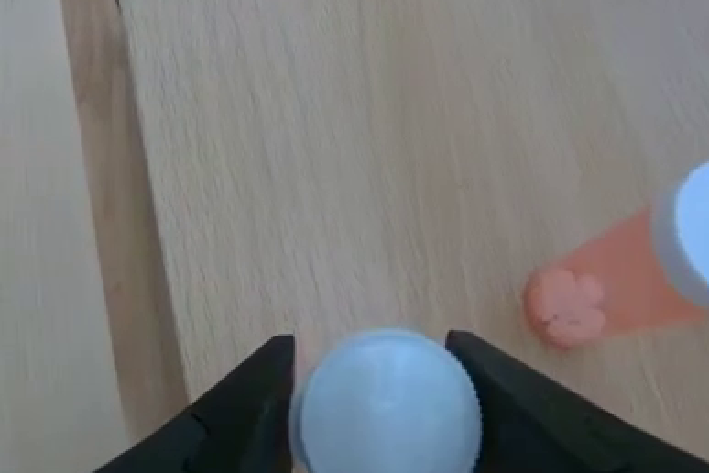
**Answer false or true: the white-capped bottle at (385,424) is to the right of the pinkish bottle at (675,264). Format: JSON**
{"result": "false"}

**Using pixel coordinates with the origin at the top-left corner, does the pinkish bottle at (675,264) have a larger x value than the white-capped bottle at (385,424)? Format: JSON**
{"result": "yes"}

